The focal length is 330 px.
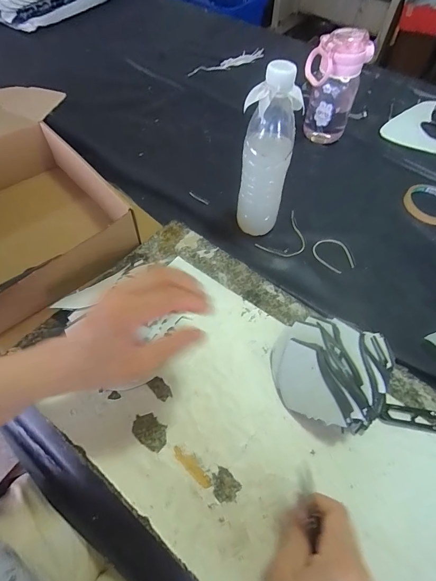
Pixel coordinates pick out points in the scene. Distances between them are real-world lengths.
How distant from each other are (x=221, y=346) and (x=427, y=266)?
35.5 centimetres

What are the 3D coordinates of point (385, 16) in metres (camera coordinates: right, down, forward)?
(1.028, -1.676, 2.015)

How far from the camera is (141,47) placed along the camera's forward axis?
0.897 meters

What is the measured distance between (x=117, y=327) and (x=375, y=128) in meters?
0.728

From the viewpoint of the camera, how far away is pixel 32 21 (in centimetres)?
91.2

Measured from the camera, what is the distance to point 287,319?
0.430 m

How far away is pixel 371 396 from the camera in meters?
0.337

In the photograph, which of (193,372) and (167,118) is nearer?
(193,372)

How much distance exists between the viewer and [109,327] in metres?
0.244

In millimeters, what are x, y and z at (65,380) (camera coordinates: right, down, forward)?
(-120, 71, 259)

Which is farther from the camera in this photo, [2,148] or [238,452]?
[2,148]

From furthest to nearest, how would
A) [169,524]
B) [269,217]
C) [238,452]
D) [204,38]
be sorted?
1. [204,38]
2. [269,217]
3. [238,452]
4. [169,524]

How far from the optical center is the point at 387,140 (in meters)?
0.686

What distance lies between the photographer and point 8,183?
56.8cm

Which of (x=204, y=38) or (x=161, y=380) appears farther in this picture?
(x=204, y=38)

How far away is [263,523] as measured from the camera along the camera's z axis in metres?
0.310

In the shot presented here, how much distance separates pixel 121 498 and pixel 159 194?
466 mm

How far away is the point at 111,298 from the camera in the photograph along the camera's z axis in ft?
0.806

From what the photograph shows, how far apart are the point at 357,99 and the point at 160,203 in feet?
1.818

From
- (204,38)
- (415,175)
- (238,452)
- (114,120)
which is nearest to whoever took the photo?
(238,452)

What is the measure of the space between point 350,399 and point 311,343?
6.7cm

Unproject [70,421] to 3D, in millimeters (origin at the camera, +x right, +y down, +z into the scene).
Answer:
(-158, 140, 352)

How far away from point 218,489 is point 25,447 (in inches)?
11.66
